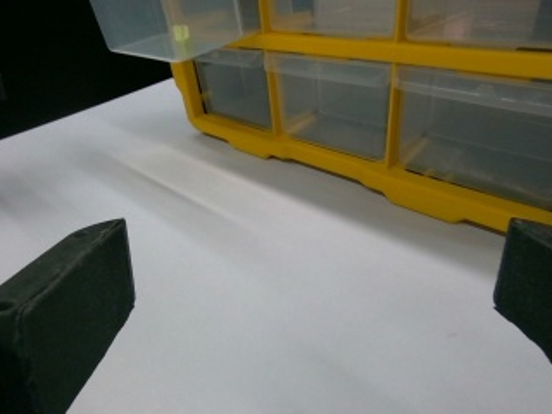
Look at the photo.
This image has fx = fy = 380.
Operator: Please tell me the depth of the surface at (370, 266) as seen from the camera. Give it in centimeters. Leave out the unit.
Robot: 24.9
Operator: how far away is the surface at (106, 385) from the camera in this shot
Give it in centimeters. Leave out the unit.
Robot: 20.1
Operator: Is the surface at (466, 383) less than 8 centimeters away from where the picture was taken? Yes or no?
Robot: No
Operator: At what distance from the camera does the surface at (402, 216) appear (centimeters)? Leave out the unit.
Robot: 28.7
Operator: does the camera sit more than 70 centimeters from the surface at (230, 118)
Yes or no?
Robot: No
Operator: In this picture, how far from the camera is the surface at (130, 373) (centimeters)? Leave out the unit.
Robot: 20.5
